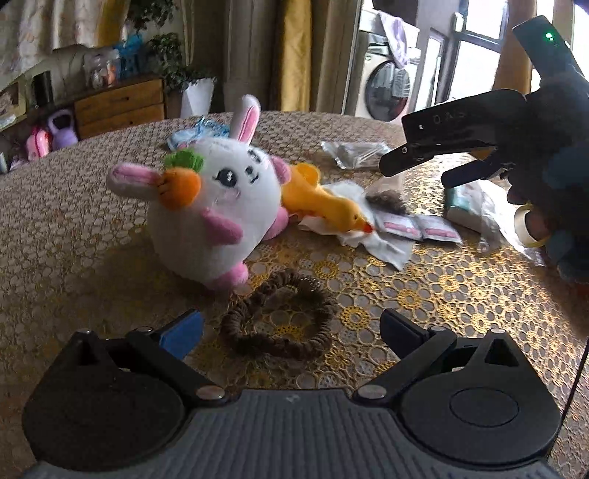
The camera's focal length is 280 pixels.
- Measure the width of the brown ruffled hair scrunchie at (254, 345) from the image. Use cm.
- 6.5 centimetres.
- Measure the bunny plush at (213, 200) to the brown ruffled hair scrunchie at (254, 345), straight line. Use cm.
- 8.6 centimetres.
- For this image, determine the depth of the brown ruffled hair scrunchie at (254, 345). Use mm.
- 153 millimetres.
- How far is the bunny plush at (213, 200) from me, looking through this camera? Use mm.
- 148 millimetres.
